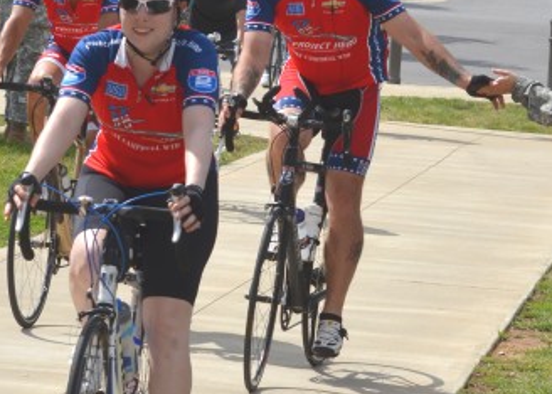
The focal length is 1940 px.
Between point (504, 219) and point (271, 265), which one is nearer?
point (271, 265)

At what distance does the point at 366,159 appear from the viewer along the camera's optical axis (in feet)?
30.5

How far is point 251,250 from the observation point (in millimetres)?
12289

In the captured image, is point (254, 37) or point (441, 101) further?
point (441, 101)

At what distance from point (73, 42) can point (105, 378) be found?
457 centimetres

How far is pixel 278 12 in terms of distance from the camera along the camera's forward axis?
30.3ft

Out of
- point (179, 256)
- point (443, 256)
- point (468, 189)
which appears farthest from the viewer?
point (468, 189)

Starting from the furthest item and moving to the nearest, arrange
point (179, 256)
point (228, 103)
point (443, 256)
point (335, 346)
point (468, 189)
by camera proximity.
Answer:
point (468, 189) → point (443, 256) → point (335, 346) → point (228, 103) → point (179, 256)

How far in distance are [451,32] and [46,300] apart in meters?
23.9

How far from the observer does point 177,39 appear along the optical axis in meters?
6.58

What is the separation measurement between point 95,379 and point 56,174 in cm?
413

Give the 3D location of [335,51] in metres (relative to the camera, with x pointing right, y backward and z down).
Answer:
(0.28, -9.22, -0.69)

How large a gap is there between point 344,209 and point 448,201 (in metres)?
5.60

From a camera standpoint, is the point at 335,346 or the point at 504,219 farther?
the point at 504,219

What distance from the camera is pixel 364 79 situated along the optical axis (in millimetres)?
9326

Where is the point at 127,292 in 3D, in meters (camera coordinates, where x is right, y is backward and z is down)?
(-0.82, -10.74, 0.53)

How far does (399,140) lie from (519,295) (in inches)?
290

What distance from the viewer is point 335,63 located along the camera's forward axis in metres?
9.25

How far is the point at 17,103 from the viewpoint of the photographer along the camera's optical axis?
617 inches

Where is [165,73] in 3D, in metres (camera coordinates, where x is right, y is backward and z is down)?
(-0.37, -6.55, -0.42)

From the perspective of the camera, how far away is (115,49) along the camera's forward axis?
260 inches

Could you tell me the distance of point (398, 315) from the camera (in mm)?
10572

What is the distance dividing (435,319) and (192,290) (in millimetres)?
4258
